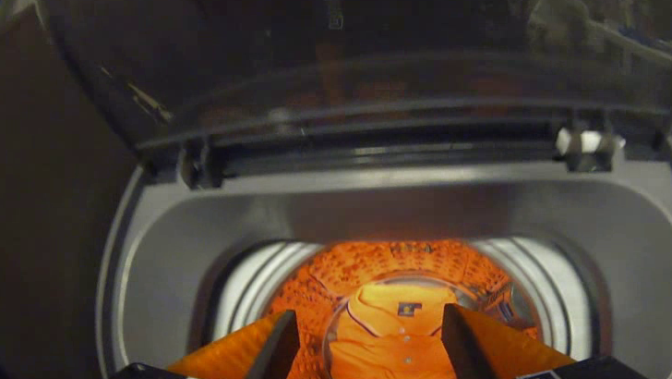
[INFO] point <434, 84> z distance from camera: 16.6 cm
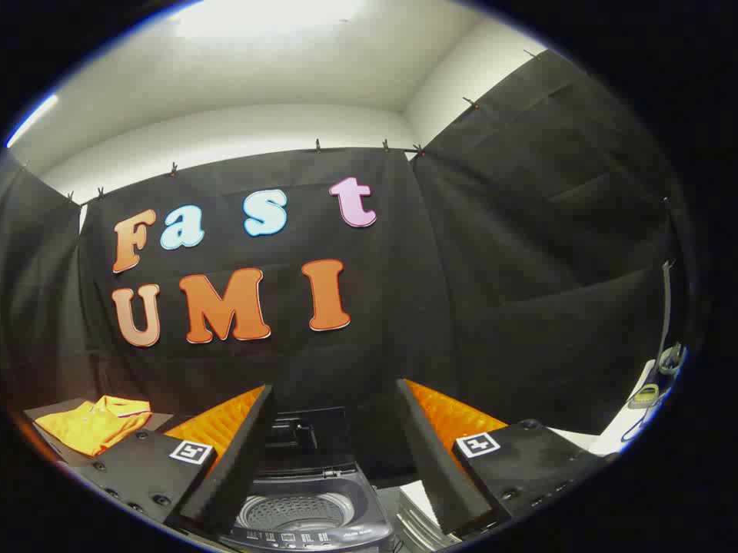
[INFO] point <240, 182> z distance from camera: 101.0 cm
